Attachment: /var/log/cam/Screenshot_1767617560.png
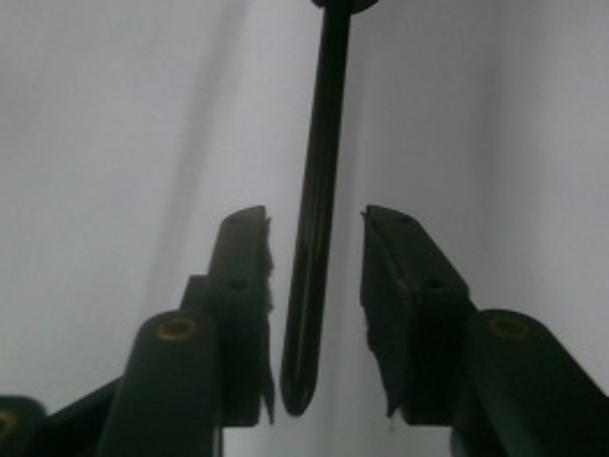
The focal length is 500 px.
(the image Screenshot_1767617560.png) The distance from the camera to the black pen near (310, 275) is 105 mm.
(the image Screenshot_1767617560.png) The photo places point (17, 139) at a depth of 168 mm.
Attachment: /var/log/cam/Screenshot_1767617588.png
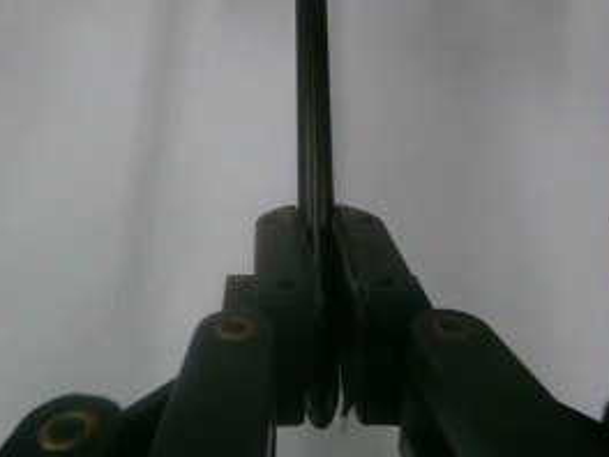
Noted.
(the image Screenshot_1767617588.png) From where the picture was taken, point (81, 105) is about 170 mm away.
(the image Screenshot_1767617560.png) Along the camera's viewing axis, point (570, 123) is 198 mm out.
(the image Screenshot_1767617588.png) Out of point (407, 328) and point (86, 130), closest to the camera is point (407, 328).
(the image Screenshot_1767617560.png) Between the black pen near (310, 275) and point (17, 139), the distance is 127 mm.
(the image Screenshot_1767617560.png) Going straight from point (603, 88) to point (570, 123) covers 22 mm.
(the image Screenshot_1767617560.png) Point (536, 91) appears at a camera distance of 199 mm.
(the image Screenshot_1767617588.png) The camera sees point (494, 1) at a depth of 211 mm.
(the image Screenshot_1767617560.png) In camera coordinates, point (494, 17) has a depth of 204 mm.
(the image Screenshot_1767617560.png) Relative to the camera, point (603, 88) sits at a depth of 203 mm.
